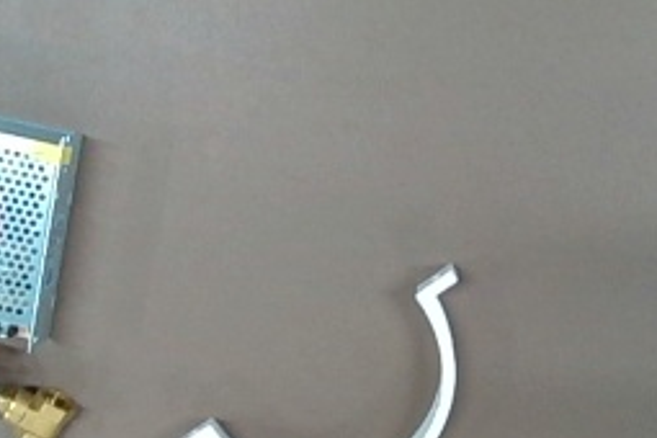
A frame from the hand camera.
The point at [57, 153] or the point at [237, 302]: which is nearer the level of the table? The point at [237, 302]
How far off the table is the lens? 596 mm
